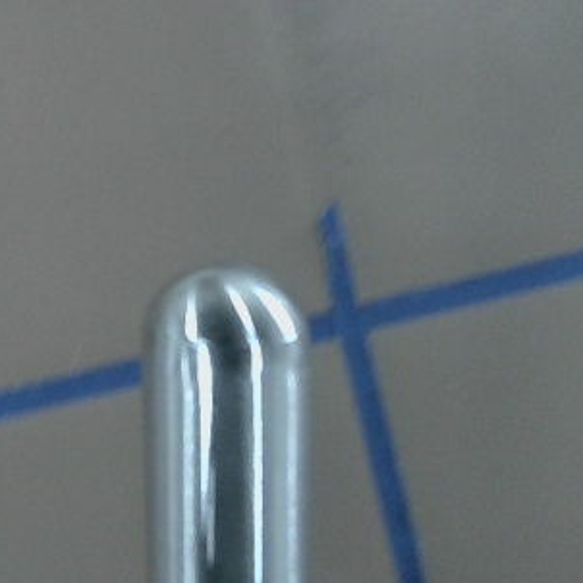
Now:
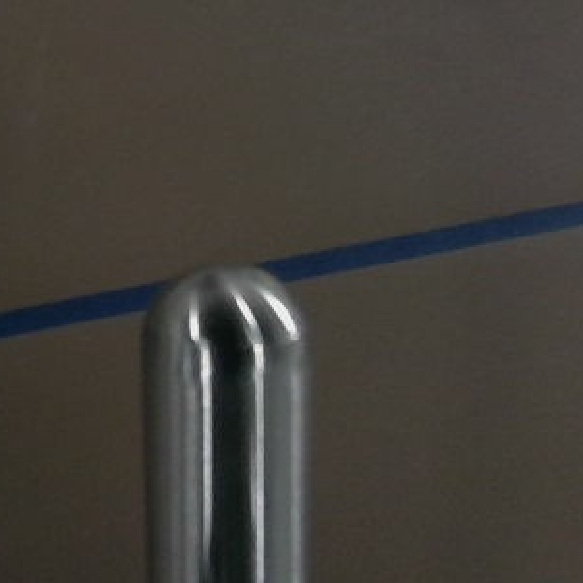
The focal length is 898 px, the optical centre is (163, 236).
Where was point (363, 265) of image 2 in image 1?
out of view
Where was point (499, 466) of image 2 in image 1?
out of view
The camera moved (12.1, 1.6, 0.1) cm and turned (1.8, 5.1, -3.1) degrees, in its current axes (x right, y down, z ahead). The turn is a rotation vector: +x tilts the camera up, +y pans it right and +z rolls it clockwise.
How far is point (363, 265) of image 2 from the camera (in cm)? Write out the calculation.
In image 1: out of view, so can't triangulate
Estimated depth ≈ 34.9 cm
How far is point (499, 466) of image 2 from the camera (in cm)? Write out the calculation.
In image 1: out of view, so can't triangulate
Estimated depth ≈ 33.5 cm
